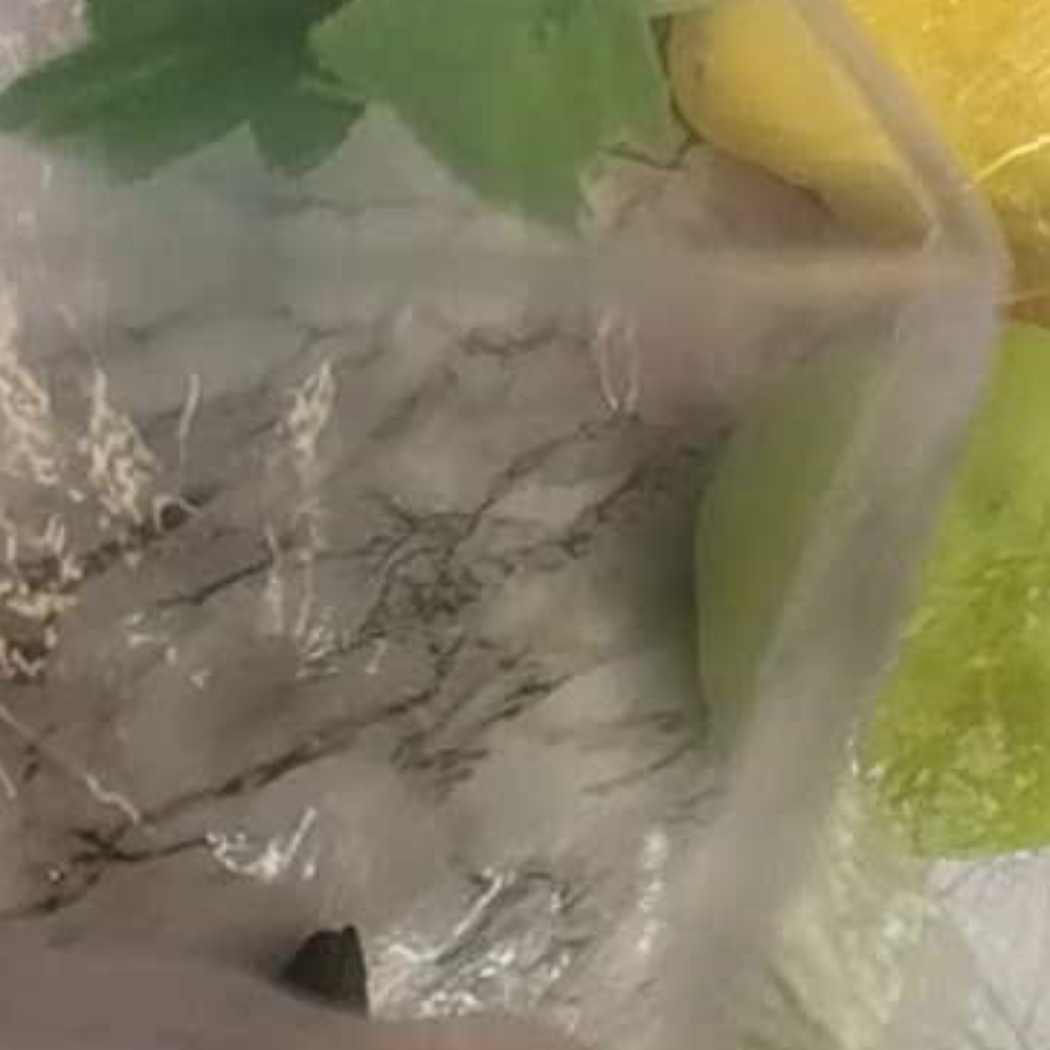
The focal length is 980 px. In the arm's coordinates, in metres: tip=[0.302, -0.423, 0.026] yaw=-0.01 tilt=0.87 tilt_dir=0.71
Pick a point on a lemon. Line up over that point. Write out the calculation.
Lemon: at (999, 1)
Spot straight below the gripper: (440, 933)
Error right in the picture ≈ 0.064 m
Error up in the picture ≈ 0.123 m
Picture right, in the arm's axes = (cos(yaw), sin(yaw)) = (cos(-0.01), sin(-0.01)) = (1.000, -0.010)
Picture up, in the arm's axes = (-sin(yaw), cos(yaw)) = (0.010, 1.000)
Move = error right * picture right + error up * picture up = 0.064 * (1.000, -0.010) + 0.123 * (0.010, 1.000) = (0.065, 0.122) m
Goal = tip + move = (0.302, -0.423) + (0.065, 0.122) = (0.367, -0.301) m
Length of the move = sqrt(0.065^2 + 0.122^2) = 0.138 m
Already lined up (within 0.02 m)? 0.138 >= 0.02, so no
